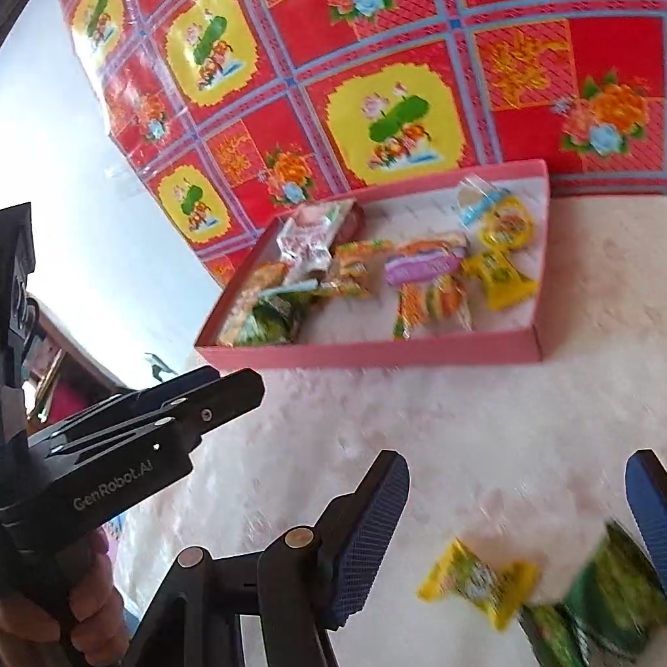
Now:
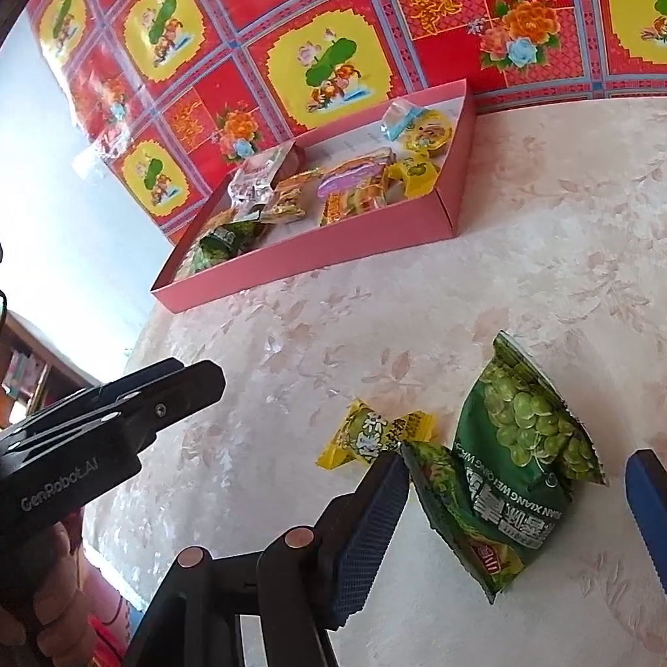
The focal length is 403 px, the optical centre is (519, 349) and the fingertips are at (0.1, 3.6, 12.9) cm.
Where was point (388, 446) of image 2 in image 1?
[499, 597]
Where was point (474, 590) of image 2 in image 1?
out of view
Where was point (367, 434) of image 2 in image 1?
[477, 584]
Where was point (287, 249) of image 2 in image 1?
[361, 349]
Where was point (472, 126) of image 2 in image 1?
[549, 218]
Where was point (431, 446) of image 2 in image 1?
[544, 608]
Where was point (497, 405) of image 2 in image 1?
[606, 579]
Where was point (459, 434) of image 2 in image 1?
[571, 600]
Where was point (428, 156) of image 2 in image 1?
[509, 256]
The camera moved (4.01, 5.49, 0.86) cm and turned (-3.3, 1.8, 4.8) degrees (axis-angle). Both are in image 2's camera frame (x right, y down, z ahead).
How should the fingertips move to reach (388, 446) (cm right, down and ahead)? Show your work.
Same point in image 1: (499, 597)
Lens distortion: too large to triangulate
Depth by eye ≈ 13.1 cm
Right of the camera ≈ -4.5 cm
Down from the camera ≈ 3.3 cm
Offset = (right, down, depth) − fingertips = (-4.5, 3.3, 13.1) − (0.1, 3.6, 12.9) = (-4.6, -0.3, 0.2) cm
If I closed now, would that point be between the fingertips? maybe
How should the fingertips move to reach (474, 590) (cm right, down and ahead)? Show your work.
Same point in image 1: out of view, so can't triangulate
Depth by eye ≈ 11.7 cm
Right of the camera ≈ -1.5 cm
Down from the camera ≈ 8.1 cm
Offset = (right, down, depth) − fingertips = (-1.5, 8.1, 11.7) − (0.1, 3.6, 12.9) = (-1.6, 4.5, -1.2) cm
If I closed now, would that point be between the fingertips? no
